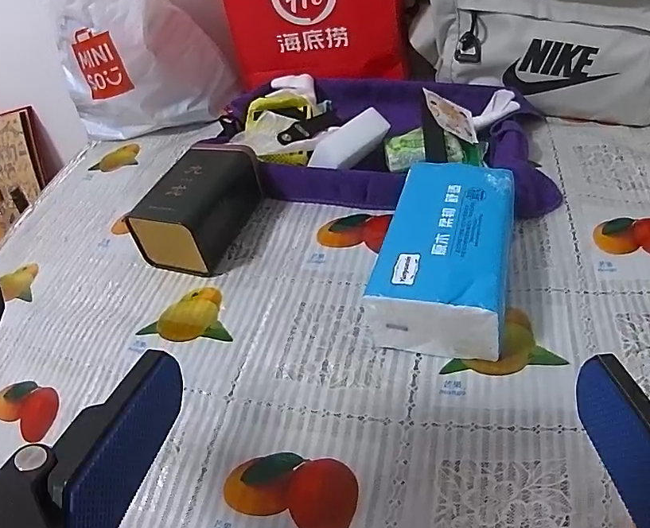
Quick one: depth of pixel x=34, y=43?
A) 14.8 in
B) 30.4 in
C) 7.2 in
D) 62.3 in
B) 30.4 in
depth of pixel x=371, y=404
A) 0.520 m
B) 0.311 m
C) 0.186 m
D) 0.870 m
B) 0.311 m
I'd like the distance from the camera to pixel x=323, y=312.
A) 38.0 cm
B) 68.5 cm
A) 38.0 cm
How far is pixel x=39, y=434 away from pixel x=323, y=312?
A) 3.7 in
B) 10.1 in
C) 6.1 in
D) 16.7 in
B) 10.1 in
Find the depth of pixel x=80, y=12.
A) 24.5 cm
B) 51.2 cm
B) 51.2 cm
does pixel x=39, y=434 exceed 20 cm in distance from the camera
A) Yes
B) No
A) Yes
